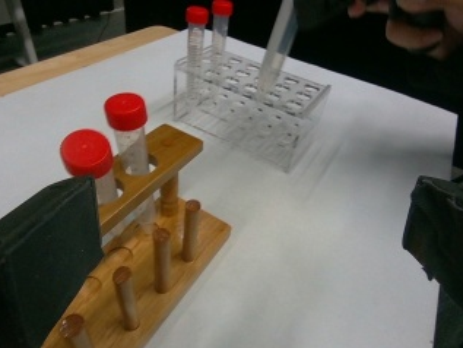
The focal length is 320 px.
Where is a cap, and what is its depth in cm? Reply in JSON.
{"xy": [85, 145], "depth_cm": 13.5}
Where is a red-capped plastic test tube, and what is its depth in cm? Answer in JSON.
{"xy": [124, 106], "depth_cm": 15.9}
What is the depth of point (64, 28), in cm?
213.8
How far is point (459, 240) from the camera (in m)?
0.07
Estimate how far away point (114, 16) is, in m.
2.39
